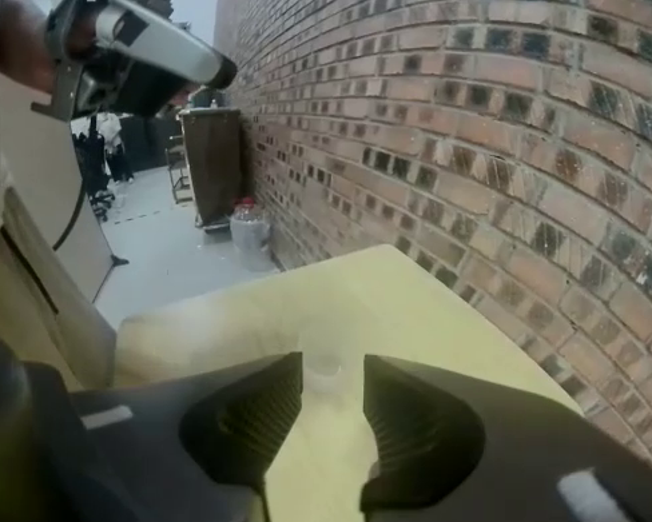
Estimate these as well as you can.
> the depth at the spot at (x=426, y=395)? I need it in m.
0.062 m, roughly.
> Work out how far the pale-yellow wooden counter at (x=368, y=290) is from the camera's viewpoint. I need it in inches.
Its depth is about 15.1 in.
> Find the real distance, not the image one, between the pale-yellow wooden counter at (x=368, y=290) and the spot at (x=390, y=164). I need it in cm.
Roughly 31.2 cm in a straight line.
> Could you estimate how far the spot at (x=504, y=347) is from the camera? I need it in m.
About 0.287 m.
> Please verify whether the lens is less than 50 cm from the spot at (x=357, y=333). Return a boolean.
true
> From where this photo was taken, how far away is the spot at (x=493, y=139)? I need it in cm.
24.8 cm or so.
